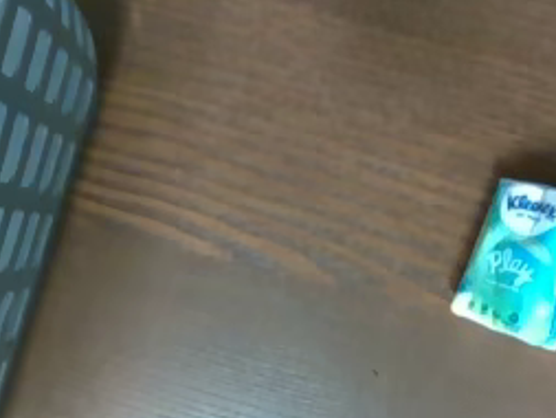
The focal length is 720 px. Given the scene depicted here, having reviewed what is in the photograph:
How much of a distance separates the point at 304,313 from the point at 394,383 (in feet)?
0.199

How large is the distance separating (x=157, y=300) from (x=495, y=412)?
7.47 inches

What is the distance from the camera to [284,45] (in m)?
0.394

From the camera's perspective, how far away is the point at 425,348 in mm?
372

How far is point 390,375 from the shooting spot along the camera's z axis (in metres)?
0.372

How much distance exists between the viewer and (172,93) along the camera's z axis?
39.6 centimetres

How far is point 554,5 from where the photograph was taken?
0.384 metres

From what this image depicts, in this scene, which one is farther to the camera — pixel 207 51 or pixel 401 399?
pixel 207 51

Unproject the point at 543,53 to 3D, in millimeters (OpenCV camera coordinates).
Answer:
(144, -84, 382)

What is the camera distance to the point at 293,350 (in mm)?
377

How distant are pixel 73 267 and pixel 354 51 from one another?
0.191 meters

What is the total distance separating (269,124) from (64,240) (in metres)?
0.127

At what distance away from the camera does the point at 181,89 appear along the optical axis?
0.396 metres

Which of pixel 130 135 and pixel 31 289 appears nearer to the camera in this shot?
pixel 31 289

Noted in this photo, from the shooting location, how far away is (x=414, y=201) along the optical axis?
380 millimetres

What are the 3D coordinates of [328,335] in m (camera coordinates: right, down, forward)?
(0.027, 0.068, 0.377)

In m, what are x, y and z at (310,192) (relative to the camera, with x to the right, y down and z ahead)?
(0.018, -0.008, 0.385)

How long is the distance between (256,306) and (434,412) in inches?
4.32

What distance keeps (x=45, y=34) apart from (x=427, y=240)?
21.0 centimetres

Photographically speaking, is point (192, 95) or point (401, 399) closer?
point (401, 399)

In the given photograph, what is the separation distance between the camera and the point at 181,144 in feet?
1.290
